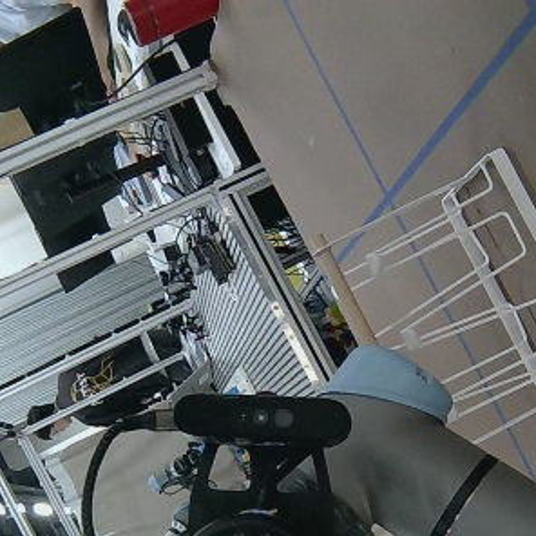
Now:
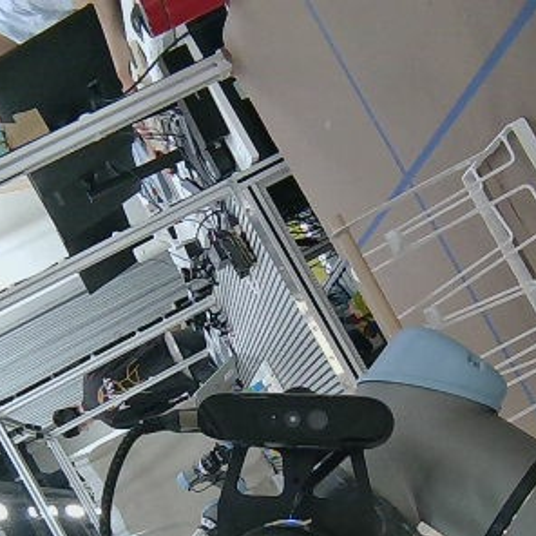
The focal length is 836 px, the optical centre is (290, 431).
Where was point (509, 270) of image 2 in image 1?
[485, 294]
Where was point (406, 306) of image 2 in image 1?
[383, 325]
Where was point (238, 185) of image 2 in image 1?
[219, 193]
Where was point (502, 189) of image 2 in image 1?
[480, 215]
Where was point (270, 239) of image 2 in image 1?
[250, 247]
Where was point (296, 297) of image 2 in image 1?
[273, 305]
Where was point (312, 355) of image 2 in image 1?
[288, 363]
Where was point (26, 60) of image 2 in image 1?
[10, 60]
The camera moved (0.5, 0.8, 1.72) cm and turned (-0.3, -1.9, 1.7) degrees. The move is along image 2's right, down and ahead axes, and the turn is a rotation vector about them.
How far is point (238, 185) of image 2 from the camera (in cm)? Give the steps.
Match in image 1: (219, 193)
Lens distortion: small
With the camera's turn undone = (219, 193) rotated by (0.3, 1.9, -1.7) degrees = (240, 191)
Parallax in y = 191 - 185 = 6 px, too small to triangulate
Depth by eye ≈ 200.4 cm
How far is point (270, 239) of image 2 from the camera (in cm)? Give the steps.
Match in image 1: (250, 247)
Lens distortion: small
With the camera's turn undone = (250, 247) rotated by (0.3, 1.9, -1.7) degrees = (272, 243)
Parallax in y = 243 - 239 = 4 px, too small to triangulate
Depth by eye ≈ 200.7 cm
